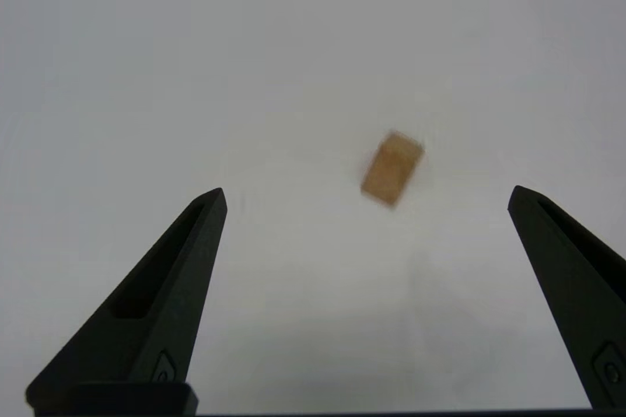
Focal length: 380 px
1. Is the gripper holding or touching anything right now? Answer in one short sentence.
No, the gripper doesn't appear to be holding or touching anything.
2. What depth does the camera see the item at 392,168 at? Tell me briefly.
The depth is 22.9 cm.
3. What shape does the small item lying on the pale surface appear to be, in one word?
Rectangular
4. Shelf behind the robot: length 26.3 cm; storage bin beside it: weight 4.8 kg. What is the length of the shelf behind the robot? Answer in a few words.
26.3 cm
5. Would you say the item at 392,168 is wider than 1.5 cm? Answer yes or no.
Yes.
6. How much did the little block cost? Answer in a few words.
Can't tell from the photo.
